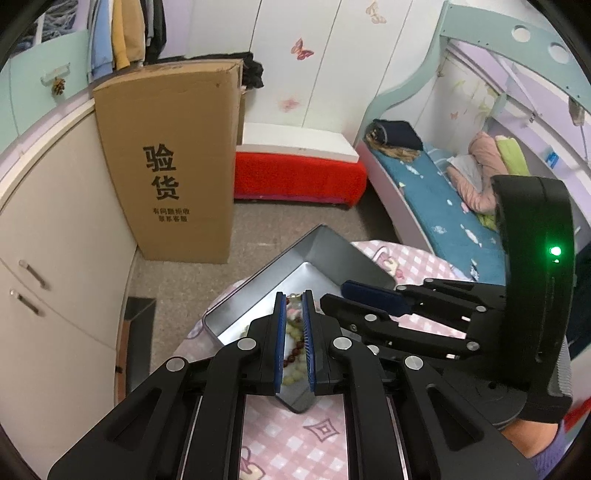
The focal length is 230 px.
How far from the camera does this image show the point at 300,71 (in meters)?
1.00

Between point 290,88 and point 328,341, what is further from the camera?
point 290,88

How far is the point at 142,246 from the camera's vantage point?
902 millimetres

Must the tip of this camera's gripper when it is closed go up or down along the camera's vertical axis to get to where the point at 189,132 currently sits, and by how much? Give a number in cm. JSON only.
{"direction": "up", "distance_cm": 35.9}

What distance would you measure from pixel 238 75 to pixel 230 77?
0.542 feet

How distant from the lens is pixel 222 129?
0.57 m

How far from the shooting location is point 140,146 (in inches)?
21.21

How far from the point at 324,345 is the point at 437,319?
0.10m

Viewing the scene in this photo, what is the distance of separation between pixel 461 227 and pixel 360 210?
2.282 ft

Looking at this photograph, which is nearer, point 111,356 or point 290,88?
point 111,356

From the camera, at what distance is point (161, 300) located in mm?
880

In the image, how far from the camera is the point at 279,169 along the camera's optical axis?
1.11 meters

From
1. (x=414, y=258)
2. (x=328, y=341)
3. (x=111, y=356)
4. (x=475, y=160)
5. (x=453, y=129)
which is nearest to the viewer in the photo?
(x=328, y=341)

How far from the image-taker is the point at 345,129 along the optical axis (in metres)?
1.33

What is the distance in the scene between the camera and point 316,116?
1247mm

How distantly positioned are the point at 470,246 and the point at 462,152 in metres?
1.23

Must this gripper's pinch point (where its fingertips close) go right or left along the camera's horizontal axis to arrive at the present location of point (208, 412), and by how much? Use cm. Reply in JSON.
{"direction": "left", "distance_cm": 2.2}

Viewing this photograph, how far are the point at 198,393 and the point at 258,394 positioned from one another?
2.2 cm

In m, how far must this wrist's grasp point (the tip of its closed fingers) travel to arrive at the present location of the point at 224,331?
0.10

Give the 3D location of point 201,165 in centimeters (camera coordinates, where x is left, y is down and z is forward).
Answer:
(28.5, -25.3, 64.9)

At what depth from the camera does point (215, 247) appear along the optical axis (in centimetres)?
97.0

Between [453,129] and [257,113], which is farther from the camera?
[453,129]

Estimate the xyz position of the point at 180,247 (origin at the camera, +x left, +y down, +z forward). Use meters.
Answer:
(0.496, 0.007, 0.936)

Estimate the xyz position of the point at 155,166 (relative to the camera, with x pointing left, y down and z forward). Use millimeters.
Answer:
(437, -256, 609)

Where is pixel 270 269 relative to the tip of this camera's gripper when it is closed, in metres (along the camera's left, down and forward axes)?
(0.017, -0.015, 0.057)

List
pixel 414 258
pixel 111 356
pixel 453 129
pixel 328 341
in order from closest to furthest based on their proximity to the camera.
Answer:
pixel 328 341, pixel 414 258, pixel 111 356, pixel 453 129

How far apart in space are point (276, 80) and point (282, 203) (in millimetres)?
750
